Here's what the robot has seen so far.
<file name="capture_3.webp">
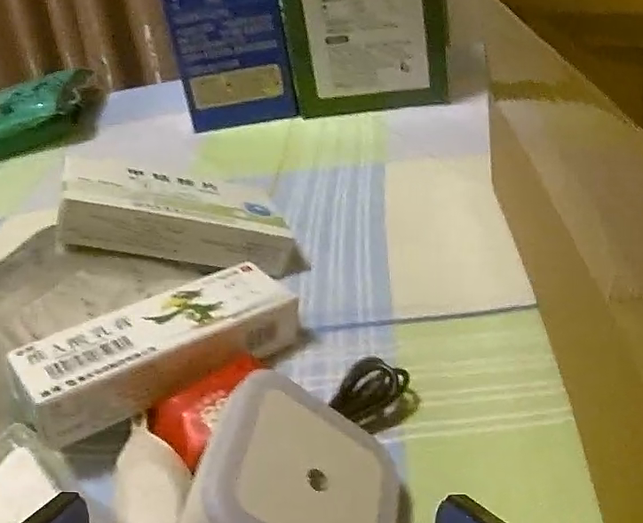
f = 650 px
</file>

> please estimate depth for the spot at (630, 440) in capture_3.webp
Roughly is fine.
17 cm
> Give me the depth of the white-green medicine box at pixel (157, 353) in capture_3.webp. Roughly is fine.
25 cm
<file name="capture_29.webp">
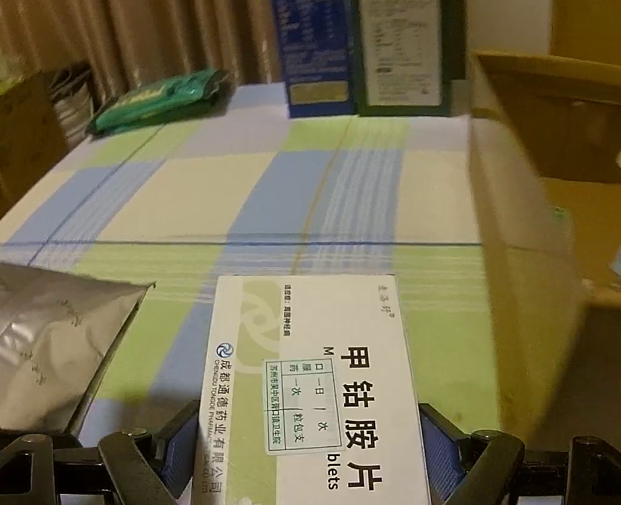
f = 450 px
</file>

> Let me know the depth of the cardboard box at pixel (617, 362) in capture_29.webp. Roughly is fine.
12 cm
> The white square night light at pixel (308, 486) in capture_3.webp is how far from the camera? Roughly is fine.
18 cm
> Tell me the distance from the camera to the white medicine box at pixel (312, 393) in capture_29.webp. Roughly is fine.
13 cm
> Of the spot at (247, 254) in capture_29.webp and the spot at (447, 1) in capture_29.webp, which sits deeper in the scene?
The spot at (447, 1) in capture_29.webp
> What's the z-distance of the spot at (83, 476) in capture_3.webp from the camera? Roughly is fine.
25 cm
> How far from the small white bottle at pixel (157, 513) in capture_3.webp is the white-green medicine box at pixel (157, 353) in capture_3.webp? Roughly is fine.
7 cm
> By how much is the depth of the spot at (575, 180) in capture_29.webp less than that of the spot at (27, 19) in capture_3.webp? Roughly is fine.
92 cm
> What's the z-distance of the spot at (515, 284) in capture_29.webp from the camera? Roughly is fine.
21 cm
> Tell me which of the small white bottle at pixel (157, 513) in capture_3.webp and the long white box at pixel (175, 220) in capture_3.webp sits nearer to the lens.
The small white bottle
